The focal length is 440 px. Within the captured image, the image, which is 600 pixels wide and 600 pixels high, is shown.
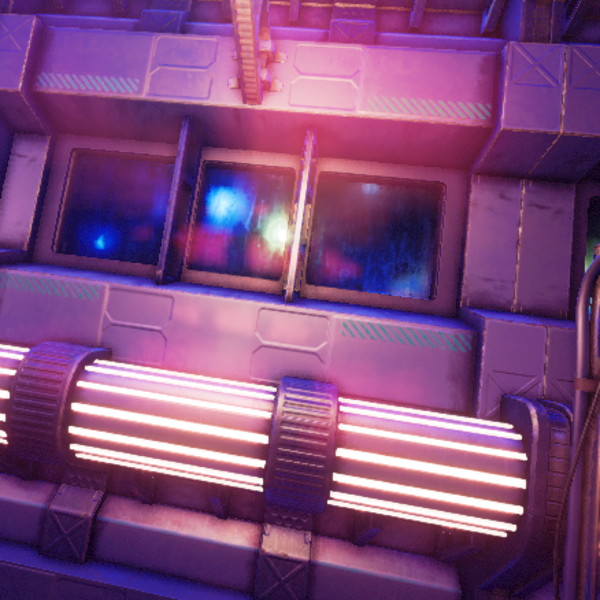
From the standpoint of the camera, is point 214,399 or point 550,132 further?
point 550,132

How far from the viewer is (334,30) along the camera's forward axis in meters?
4.08

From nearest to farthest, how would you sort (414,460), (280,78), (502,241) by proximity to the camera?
1. (414,460)
2. (280,78)
3. (502,241)

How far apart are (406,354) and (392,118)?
77.5 inches

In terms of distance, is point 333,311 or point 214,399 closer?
point 214,399

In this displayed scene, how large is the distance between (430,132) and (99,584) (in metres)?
4.58

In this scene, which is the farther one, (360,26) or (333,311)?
(360,26)

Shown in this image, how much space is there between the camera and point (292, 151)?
4256mm

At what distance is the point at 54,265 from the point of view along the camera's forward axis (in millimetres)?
4147

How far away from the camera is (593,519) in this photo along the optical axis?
8.04ft

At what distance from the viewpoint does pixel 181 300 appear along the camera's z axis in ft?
11.8

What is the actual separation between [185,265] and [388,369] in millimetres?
2097

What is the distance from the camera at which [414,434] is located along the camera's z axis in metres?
2.98

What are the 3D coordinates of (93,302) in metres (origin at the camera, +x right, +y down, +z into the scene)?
(-1.77, 0.02, 3.58)

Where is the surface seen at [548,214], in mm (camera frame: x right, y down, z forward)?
(2155, -757, 4115)

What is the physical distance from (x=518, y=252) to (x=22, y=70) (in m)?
4.73

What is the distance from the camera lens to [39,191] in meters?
4.13

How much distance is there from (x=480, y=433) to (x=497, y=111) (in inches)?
100

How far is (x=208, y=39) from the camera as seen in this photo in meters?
3.87

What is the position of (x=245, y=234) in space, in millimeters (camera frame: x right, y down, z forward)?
(-564, -660, 4384)

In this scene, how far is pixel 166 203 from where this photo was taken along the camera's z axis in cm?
442

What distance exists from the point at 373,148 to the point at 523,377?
2.29 metres

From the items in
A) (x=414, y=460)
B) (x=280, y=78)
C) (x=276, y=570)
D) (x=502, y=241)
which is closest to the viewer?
(x=414, y=460)
